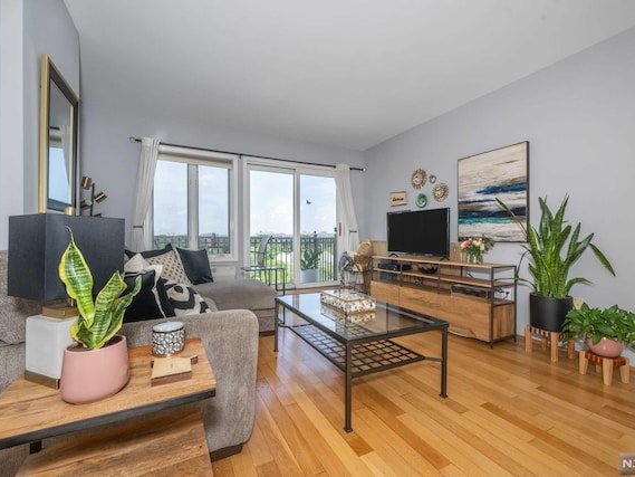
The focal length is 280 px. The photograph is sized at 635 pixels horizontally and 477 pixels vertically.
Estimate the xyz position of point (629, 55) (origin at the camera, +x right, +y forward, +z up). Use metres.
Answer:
(2.38, 2.18, 1.39)

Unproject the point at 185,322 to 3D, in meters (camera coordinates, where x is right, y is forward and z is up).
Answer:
(-0.55, 1.17, -0.35)

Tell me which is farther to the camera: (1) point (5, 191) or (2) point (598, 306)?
(2) point (598, 306)

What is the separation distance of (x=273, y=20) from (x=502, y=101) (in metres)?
2.48

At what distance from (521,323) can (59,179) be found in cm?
407

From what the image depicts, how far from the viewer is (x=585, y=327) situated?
2.06 m

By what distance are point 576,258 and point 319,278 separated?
3.55 m

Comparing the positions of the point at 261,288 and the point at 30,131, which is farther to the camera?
the point at 261,288

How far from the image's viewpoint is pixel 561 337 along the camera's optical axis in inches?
95.0

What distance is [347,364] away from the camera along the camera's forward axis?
1.48 m

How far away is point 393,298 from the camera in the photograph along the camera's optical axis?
366cm

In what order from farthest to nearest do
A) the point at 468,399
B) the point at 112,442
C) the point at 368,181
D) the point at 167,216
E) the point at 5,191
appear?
the point at 368,181 > the point at 167,216 > the point at 468,399 > the point at 5,191 > the point at 112,442

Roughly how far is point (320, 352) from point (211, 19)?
250 cm

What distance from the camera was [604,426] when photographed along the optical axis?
4.99 ft

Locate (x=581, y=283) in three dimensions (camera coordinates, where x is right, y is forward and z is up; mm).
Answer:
(2276, 2461, -385)

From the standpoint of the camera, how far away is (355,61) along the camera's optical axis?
2598 mm

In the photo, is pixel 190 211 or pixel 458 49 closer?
pixel 458 49

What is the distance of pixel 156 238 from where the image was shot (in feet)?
12.6

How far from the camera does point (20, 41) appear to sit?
4.58 feet

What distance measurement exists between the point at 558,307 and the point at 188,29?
3.67m

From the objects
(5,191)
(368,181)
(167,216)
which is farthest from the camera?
(368,181)

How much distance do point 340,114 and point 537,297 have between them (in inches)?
116

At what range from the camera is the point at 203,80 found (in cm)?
291
